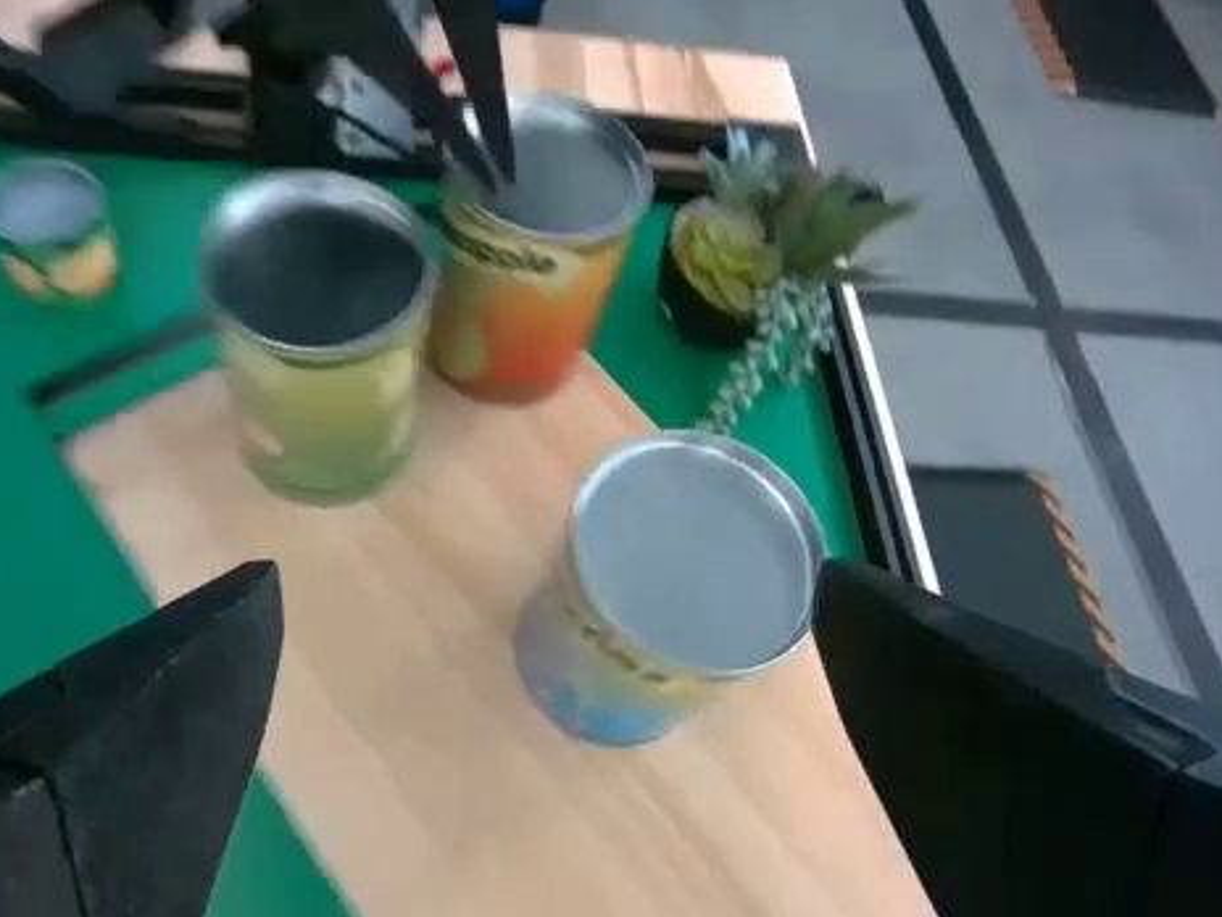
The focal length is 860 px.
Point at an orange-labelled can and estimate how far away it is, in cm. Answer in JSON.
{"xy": [535, 243], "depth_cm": 26.9}
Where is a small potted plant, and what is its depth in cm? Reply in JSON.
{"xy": [759, 243], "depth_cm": 51.5}
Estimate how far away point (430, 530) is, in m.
0.32
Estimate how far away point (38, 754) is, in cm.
6.1
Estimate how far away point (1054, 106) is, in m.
2.21
